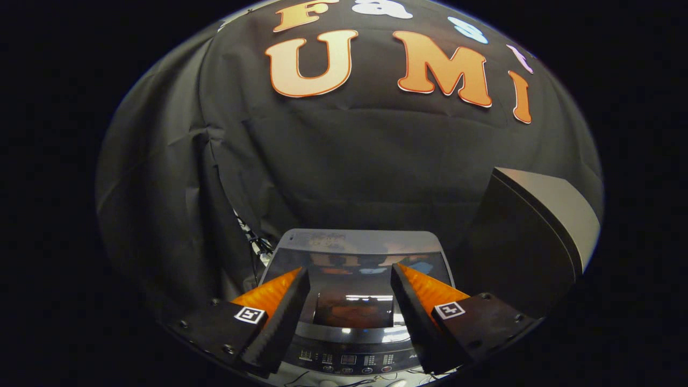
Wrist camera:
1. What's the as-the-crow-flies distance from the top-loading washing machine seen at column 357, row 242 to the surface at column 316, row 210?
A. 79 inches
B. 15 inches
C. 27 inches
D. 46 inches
B. 15 inches
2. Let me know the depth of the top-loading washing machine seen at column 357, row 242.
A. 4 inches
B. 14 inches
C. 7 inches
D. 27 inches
B. 14 inches
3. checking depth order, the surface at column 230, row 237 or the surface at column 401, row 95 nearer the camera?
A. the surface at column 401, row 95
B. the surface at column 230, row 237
A. the surface at column 401, row 95
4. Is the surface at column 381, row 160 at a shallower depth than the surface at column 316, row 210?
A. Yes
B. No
A. Yes
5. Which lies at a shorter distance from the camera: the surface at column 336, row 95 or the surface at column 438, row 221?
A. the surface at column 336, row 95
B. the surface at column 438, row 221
A. the surface at column 336, row 95
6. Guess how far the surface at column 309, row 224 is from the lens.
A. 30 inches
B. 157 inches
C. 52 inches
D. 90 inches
A. 30 inches
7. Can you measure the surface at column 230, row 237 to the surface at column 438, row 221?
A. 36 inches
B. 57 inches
A. 36 inches
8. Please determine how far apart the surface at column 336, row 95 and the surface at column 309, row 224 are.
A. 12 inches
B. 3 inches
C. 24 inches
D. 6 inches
C. 24 inches
